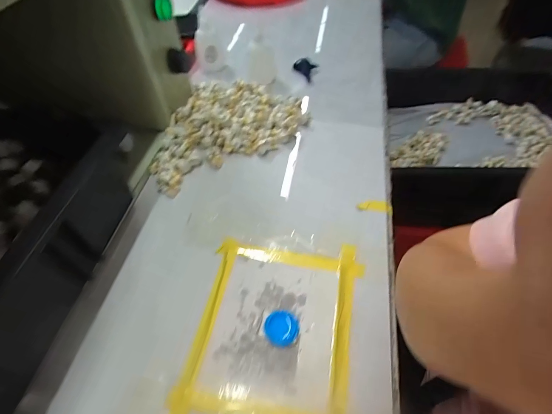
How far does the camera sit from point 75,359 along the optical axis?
0.274 metres

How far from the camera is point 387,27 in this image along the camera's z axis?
3.290 ft

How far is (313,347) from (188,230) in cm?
17.8

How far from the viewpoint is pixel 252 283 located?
0.995 ft

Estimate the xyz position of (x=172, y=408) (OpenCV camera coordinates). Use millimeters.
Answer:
(-80, 155, 241)

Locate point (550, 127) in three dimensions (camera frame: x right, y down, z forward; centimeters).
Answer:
(55.5, -16.1, 61.0)

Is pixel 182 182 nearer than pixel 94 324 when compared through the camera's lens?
No

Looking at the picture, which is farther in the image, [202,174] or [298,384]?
[202,174]

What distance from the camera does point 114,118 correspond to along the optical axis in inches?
15.35

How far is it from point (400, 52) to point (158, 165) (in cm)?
99.6

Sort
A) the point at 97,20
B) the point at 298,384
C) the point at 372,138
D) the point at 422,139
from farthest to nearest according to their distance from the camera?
the point at 422,139 → the point at 372,138 → the point at 97,20 → the point at 298,384

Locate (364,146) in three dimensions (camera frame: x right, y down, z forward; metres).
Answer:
(0.128, -0.087, 0.442)

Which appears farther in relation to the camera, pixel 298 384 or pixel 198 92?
pixel 198 92

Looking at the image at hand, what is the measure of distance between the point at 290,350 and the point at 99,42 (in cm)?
36.8

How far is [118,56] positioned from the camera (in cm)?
35.1

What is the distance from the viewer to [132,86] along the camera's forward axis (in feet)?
1.241

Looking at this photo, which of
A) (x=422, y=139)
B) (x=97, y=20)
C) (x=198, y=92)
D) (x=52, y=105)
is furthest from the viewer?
(x=422, y=139)

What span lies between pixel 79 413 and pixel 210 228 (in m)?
0.185

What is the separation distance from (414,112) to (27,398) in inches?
30.22

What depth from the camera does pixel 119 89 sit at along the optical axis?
37.7 cm

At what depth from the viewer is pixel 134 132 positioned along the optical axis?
0.405 metres

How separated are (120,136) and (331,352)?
0.353 meters

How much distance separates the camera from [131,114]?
39.8 centimetres
